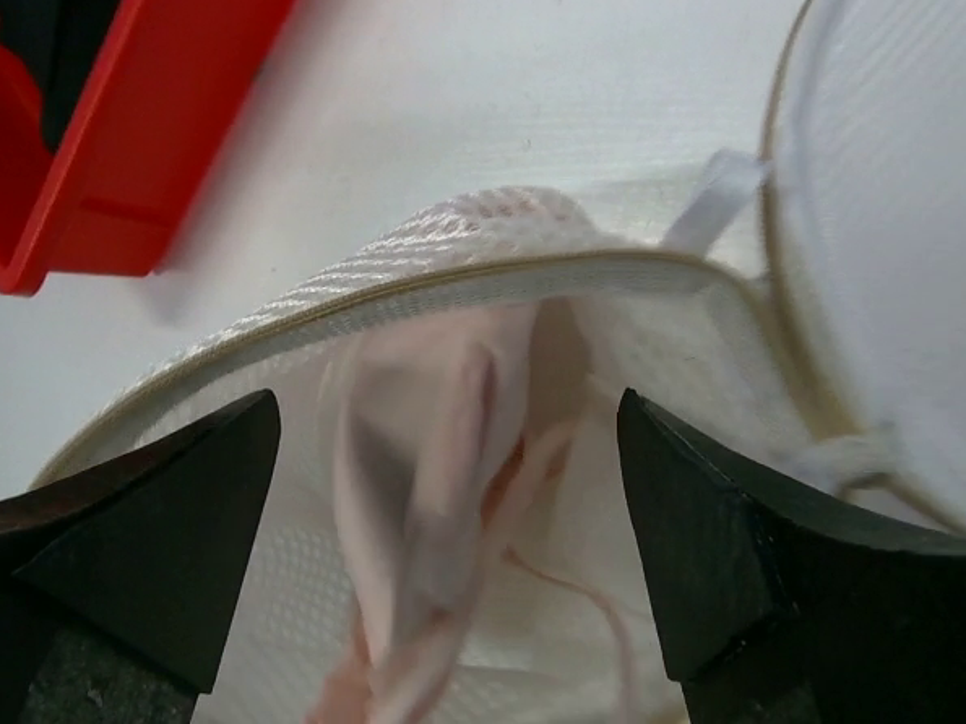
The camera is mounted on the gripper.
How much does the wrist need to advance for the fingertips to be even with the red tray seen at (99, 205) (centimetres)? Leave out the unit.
16.6
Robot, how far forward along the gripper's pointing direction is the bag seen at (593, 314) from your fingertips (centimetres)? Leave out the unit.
5.5
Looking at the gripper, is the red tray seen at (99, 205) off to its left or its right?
left
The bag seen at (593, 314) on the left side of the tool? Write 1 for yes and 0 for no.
0
